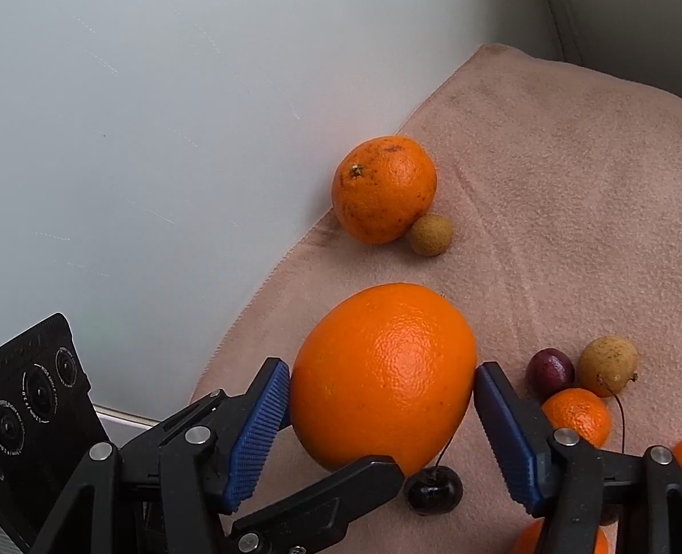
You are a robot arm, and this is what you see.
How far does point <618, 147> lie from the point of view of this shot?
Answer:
0.155 m
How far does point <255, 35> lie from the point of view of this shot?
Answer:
0.179 m
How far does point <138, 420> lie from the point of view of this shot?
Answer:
0.277 m
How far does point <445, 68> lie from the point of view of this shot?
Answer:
0.261 m
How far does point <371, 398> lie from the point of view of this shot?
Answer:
0.097 m
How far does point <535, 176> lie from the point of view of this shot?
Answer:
0.187 m
